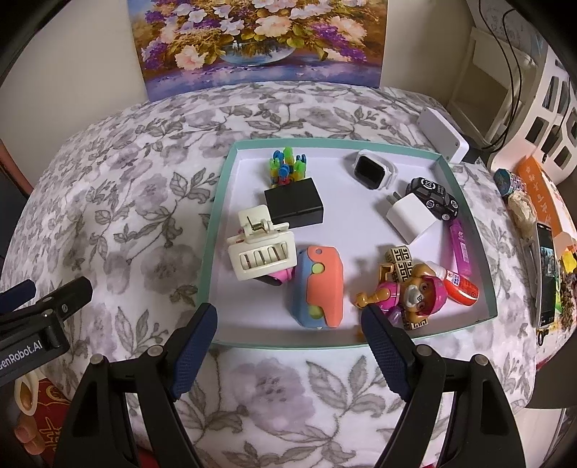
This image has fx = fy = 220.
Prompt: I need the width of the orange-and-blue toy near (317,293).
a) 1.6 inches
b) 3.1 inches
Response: a

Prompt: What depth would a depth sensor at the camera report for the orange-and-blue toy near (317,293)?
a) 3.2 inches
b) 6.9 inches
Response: b

